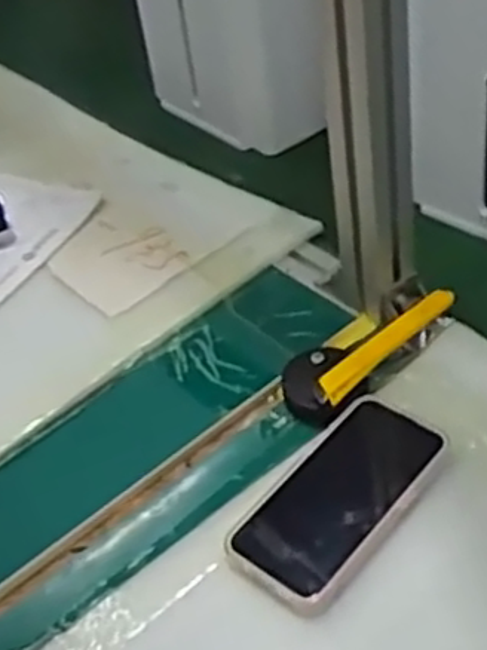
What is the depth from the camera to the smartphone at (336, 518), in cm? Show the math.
Opposite edges: (418, 420), (268, 590)
True size across the view ≈ 14.4 cm
Apparent size = sqrt((418 - 268)^2 + (590 - 420)^2) = 227 px
Focal length ≈ 940 px
Distance from the camera = focal length * true size / apparent size = 940 * 14.4 / 227 = 59.6 cm
